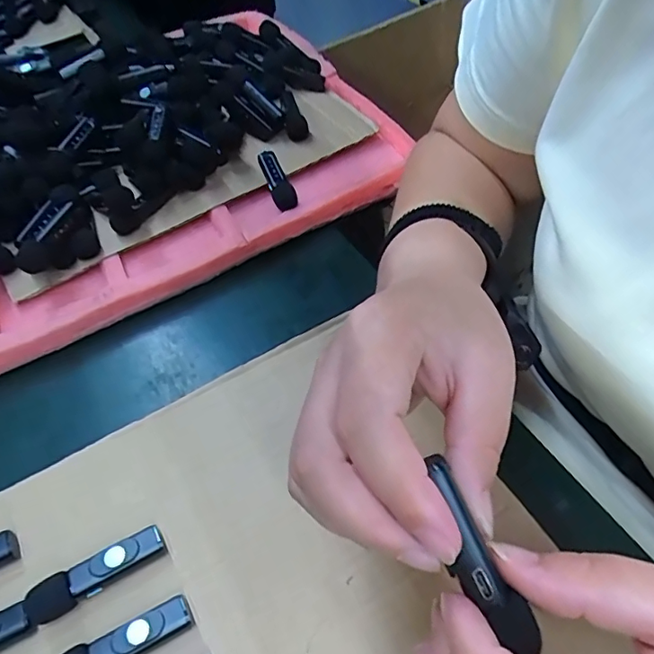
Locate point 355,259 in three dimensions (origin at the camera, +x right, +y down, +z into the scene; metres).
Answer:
(0.022, -0.054, 0.415)

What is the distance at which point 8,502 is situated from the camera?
29.2cm

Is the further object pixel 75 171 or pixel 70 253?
pixel 75 171

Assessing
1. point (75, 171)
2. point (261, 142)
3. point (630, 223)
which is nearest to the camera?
point (630, 223)

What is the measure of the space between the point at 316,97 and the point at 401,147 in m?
0.107

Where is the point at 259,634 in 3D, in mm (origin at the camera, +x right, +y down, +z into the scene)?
(-32, 146, 248)

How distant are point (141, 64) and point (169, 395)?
0.315 metres

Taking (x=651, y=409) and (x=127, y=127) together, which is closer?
(x=651, y=409)

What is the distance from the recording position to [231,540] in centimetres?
27.4

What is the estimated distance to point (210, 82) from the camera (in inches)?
19.52

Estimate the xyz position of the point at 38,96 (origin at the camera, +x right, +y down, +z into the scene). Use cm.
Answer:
(-25.3, -20.2, 45.9)

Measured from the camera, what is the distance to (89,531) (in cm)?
28.3

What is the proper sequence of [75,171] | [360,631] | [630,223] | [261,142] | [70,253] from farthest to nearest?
[261,142] > [75,171] > [70,253] > [360,631] > [630,223]

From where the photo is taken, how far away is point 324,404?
0.567ft

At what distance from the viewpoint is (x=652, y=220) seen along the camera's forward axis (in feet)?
0.703

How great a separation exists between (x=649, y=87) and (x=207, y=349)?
295 millimetres

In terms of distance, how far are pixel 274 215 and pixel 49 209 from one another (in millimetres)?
170

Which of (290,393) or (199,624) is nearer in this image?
(199,624)

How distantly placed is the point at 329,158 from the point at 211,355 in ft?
0.714

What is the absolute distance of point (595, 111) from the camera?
8.83 inches

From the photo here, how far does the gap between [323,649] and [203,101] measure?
0.447 meters

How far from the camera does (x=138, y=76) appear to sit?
0.466 m

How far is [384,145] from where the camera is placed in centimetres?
49.6
